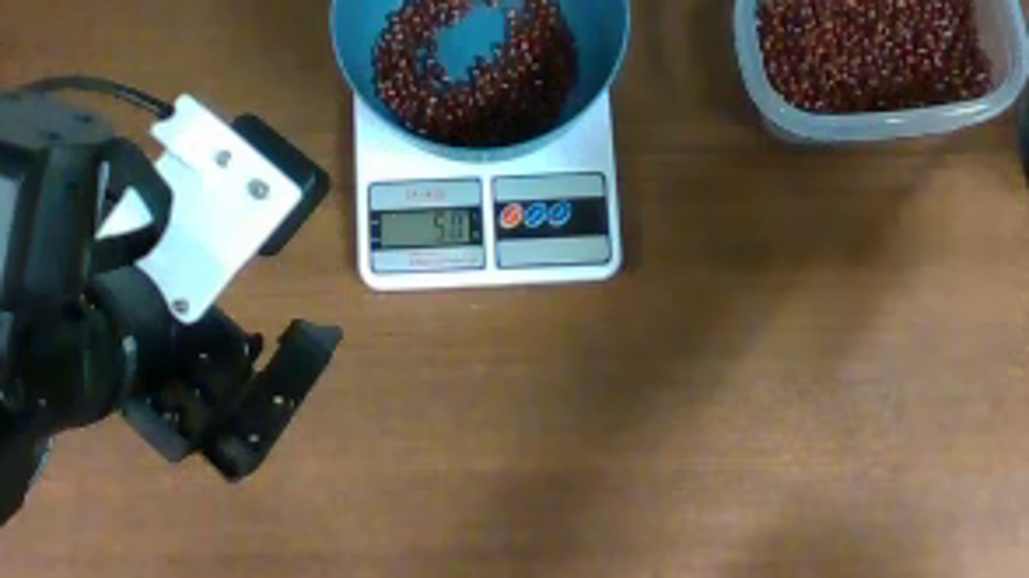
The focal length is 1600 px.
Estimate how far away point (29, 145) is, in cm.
49.9
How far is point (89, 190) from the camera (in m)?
0.53
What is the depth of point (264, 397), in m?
0.63
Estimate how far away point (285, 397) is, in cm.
62.2
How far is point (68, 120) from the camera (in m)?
0.53
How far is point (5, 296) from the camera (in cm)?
50.9
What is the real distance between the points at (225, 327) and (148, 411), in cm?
5.3
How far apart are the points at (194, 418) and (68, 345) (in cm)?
7.9
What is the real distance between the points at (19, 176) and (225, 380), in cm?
14.9
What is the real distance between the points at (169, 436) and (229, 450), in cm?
2.7
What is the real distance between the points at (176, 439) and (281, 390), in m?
0.04
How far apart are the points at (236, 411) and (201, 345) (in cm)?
3.8
